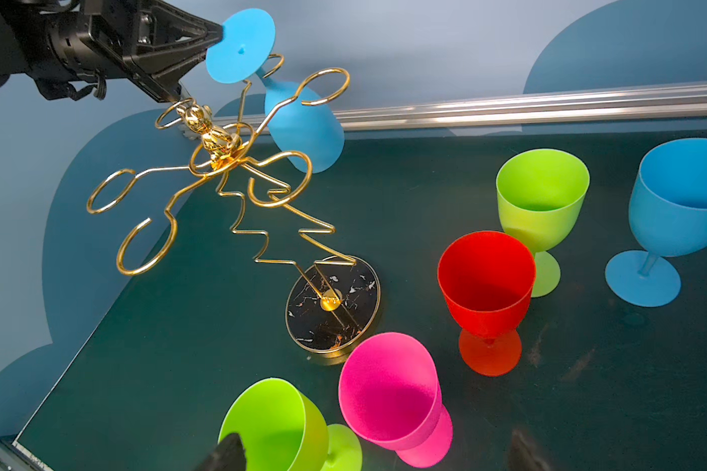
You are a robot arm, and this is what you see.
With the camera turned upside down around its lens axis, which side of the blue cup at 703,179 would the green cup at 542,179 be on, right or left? right
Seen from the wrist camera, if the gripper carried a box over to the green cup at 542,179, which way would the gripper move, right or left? right
